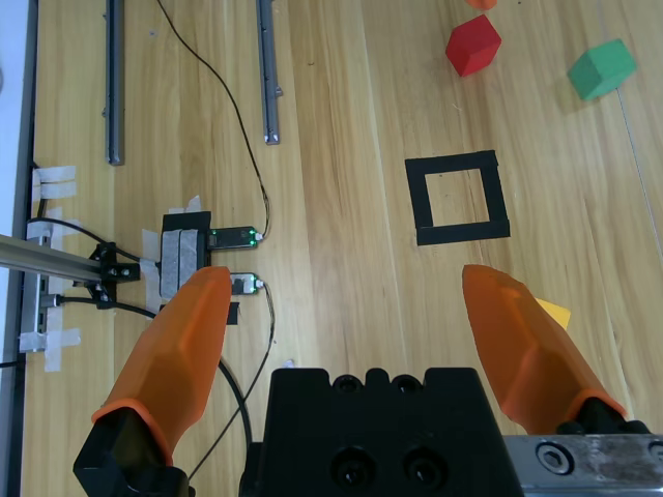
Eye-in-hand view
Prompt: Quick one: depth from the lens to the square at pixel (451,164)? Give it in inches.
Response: About 18.2 inches

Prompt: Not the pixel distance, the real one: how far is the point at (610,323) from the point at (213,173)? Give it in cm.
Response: About 46.4 centimetres

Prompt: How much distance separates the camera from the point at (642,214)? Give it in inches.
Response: About 17.3 inches

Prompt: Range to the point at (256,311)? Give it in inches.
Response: About 17.4 inches

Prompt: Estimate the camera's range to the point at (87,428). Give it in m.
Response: About 0.429 metres

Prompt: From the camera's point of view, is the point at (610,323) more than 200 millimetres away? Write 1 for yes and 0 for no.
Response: 1

